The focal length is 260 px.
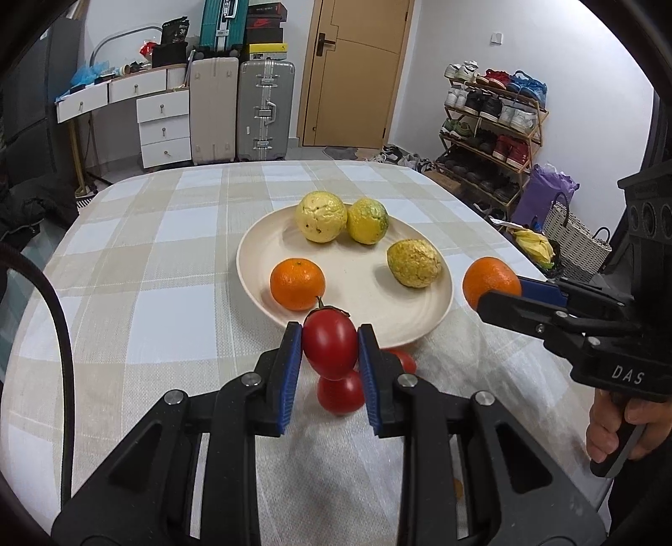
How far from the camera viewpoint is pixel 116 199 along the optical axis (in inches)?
12.52

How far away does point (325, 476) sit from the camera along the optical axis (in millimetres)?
113

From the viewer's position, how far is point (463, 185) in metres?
1.50

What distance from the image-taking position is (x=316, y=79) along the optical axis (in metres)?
1.80

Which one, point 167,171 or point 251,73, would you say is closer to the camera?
point 167,171

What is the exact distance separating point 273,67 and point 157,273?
156.7 cm

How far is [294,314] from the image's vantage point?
203 millimetres

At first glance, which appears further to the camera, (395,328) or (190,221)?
(190,221)

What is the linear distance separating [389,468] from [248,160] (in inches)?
69.99

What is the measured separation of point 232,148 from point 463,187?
156.2cm

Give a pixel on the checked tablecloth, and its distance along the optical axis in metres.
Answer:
[139, 269], 0.216 metres

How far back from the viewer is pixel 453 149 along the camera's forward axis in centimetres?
164.4

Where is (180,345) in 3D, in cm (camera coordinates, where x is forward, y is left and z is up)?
(16.6, 11.4, -6.4)

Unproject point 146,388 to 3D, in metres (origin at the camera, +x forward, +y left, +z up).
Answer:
(0.132, 0.129, -0.090)

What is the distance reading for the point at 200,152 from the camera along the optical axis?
143.3 centimetres

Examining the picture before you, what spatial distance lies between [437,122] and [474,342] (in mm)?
2211

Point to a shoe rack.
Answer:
(489, 126)

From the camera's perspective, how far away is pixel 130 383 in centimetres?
13.1

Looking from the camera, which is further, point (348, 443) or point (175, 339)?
point (175, 339)

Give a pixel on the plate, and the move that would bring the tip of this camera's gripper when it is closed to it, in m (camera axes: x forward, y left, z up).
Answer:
(439, 309), offset (0.080, -0.098, -0.007)
